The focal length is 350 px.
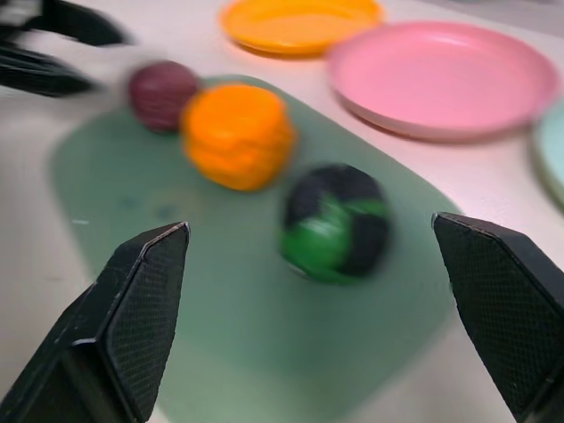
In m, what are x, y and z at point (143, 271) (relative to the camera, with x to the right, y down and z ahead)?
(-0.027, 0.012, 0.069)

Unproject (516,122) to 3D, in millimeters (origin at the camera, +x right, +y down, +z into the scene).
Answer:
(178, -68, 268)

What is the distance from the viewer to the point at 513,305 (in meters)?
0.068

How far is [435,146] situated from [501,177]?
52mm

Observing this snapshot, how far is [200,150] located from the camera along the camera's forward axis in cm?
21.5

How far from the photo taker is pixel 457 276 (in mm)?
89

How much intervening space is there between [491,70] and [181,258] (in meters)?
0.361

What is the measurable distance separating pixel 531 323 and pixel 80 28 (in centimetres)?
34.4

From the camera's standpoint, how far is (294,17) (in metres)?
0.462

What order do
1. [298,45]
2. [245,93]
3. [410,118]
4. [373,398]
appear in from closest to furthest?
[373,398], [245,93], [410,118], [298,45]

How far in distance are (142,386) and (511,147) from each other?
29.7cm

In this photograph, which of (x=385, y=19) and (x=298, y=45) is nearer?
(x=298, y=45)

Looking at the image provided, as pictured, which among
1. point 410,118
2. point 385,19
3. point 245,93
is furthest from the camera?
point 385,19

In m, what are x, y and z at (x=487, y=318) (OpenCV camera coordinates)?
(0.044, 0.023, 0.076)

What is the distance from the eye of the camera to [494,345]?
0.074 meters

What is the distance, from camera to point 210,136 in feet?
0.677

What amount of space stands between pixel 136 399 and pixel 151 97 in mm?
234

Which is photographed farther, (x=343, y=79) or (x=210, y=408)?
(x=343, y=79)

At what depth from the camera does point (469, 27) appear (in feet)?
1.168

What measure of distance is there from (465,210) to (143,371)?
22.0 centimetres

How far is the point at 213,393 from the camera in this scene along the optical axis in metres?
0.160

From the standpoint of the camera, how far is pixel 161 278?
0.077 metres

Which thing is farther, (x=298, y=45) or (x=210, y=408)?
(x=298, y=45)
